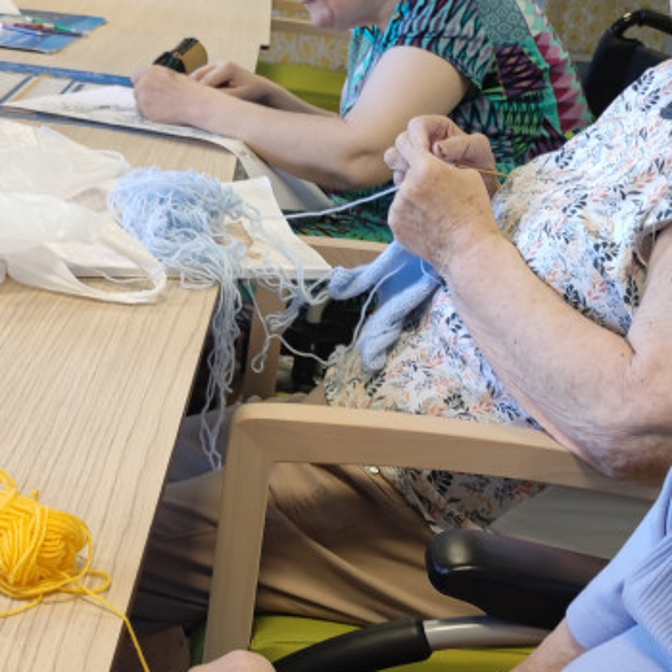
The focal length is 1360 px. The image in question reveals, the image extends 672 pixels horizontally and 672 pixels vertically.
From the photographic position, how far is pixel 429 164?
5.24ft

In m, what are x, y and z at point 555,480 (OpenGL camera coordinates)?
(0.22, -0.14, -1.37)

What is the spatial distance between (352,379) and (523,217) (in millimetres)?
310

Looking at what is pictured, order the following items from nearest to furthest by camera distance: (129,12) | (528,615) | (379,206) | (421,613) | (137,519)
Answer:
1. (137,519)
2. (528,615)
3. (421,613)
4. (379,206)
5. (129,12)

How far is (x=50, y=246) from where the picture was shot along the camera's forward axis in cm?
135

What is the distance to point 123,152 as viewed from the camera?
6.38 ft

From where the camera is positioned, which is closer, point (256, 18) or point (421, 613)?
point (421, 613)

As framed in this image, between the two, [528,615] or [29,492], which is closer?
[29,492]

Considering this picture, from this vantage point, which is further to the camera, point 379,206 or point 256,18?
point 256,18

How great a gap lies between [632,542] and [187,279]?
1.90ft

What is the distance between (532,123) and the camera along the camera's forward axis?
2165 mm

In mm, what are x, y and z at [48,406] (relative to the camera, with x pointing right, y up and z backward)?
(-232, -57, -1091)

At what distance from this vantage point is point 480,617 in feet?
4.28

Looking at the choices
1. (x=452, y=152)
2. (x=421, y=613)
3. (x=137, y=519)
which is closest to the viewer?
(x=137, y=519)

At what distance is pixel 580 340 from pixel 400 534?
32 centimetres

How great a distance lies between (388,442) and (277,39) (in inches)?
152

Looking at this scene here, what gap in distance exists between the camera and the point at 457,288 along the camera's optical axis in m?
1.52

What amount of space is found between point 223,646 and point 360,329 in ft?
1.89

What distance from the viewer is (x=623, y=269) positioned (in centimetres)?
140

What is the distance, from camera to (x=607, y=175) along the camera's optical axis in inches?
60.3

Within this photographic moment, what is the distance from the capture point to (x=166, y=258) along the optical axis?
145cm

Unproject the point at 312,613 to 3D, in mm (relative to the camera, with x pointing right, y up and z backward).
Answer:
(-27, -293, -1457)

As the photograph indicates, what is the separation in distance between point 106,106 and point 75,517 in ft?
4.55
